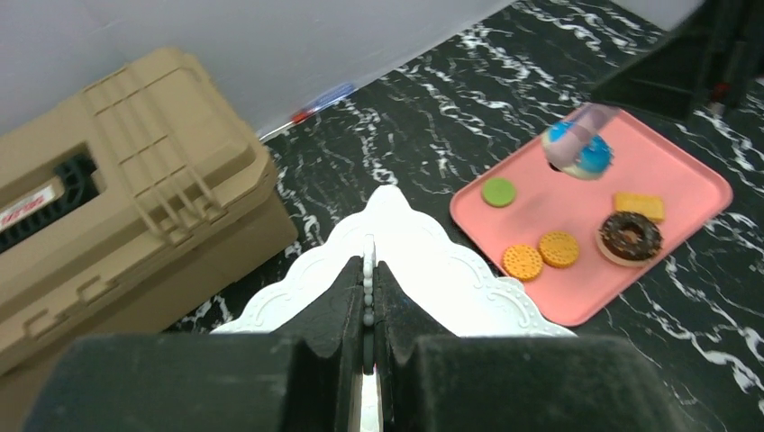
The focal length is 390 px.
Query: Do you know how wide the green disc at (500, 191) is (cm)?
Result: 4.5 centimetres.
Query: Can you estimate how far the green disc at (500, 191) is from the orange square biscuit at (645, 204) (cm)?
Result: 18.0 centimetres.
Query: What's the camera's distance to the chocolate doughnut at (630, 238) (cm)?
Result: 46.6 centimetres.
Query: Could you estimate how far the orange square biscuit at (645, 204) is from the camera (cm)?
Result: 49.3 centimetres.
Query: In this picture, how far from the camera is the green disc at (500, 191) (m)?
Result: 0.532 metres.
